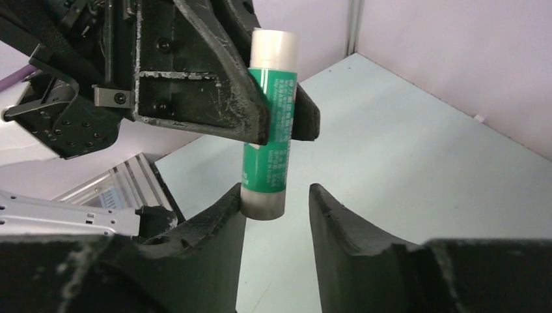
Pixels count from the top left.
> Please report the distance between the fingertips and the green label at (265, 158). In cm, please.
4.7cm.
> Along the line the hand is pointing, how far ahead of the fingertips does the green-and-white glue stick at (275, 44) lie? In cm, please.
1.1cm.
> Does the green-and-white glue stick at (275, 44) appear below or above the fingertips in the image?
Above.
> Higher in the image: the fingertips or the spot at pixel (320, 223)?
The fingertips.
